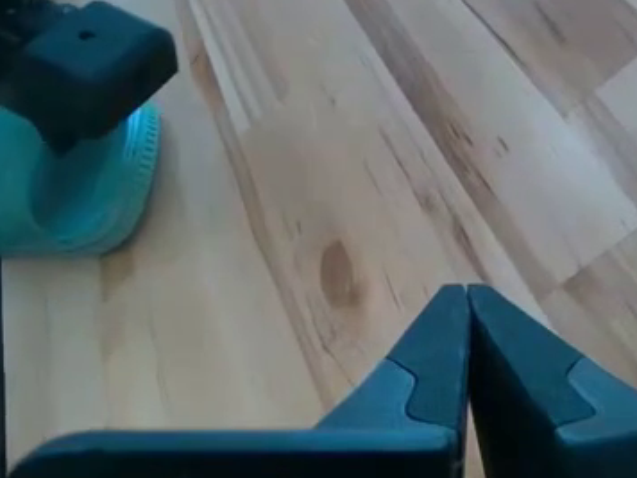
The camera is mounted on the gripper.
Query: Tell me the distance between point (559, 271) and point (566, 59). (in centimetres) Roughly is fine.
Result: 8 cm.
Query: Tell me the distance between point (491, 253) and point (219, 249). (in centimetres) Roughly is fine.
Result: 15 cm.
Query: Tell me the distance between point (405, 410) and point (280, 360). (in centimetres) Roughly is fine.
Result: 20 cm.
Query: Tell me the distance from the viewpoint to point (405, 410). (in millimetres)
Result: 62 mm.
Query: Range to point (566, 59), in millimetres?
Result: 203 mm.
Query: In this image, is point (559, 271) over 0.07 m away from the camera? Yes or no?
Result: Yes.
